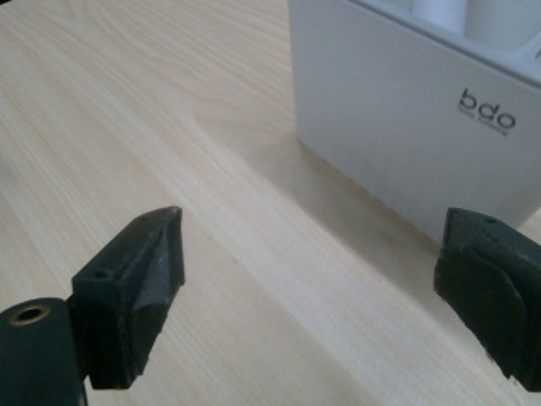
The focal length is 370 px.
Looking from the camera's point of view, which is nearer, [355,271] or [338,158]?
[355,271]

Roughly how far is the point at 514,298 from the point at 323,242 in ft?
0.45

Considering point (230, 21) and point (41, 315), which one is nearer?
point (41, 315)

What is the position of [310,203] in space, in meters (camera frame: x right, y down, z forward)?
(0.024, 0.000, 0.221)

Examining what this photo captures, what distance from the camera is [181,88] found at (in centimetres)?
28.4

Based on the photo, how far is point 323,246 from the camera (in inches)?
8.10

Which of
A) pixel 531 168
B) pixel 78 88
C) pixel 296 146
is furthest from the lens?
pixel 78 88

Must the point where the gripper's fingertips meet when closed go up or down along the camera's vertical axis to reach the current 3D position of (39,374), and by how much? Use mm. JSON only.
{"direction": "down", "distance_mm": 17}

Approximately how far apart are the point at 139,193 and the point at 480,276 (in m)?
0.20

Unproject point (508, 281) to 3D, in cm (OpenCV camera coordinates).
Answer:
(4.9, 1.6, 7.4)

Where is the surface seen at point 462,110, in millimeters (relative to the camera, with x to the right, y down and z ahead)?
(70, -34, 132)

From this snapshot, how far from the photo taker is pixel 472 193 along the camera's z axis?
15.5 cm

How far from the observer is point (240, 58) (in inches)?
11.84

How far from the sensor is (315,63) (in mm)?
180

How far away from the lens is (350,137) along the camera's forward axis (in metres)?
0.20

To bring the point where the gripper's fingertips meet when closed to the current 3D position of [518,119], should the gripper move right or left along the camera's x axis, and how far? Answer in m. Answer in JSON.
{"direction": "right", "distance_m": 0.070}

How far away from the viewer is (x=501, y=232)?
0.08 m

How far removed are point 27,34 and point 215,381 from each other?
351mm

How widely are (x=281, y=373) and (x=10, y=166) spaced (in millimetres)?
225

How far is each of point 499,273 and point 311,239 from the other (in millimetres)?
135

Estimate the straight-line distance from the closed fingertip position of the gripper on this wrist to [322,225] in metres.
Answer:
0.10

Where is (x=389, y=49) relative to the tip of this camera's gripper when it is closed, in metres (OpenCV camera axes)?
(0.035, -0.065, 0.028)

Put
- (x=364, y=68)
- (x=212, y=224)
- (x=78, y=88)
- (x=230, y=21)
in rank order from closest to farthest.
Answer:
(x=364, y=68)
(x=212, y=224)
(x=78, y=88)
(x=230, y=21)

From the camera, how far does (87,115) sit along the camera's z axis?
10.79 inches

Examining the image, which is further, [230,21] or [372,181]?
[230,21]

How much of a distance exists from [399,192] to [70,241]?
0.19 metres

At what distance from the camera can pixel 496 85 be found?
11.7cm
